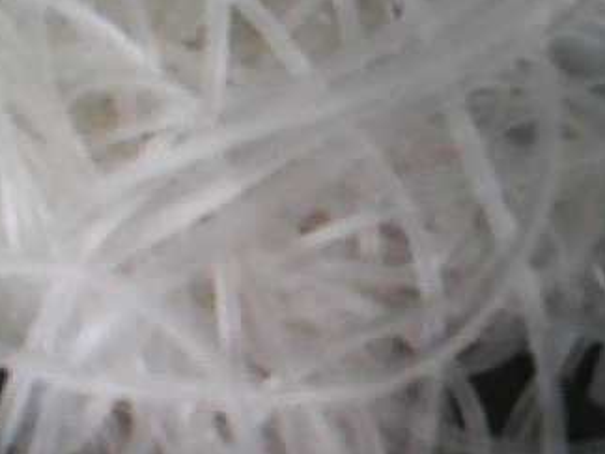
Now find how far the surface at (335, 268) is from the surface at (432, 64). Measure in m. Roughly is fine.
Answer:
0.03
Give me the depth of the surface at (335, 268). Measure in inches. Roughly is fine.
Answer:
4
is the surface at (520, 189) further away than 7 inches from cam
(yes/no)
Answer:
no
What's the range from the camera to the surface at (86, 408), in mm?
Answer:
90
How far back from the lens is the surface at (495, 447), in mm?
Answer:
94
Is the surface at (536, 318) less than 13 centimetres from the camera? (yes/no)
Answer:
yes
